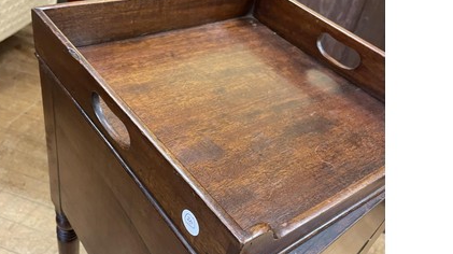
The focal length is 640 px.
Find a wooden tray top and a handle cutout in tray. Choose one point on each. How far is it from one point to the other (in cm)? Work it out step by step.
Wooden tray top: at (227, 111), depth: about 71.9 cm
Handle cutout in tray: at (111, 122), depth: about 68.0 cm
Gap across the image: about 12.6 cm
Depth gap = 71.9 - 68.0 = 3.9 cm
Straight-line distance = sqrt(gap across the image^2 + depth gap^2) = sqrt(12.6^2 + 3.9^2) = 13.2 cm
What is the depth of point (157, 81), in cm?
74.4
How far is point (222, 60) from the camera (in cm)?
80.6
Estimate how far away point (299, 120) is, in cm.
72.9
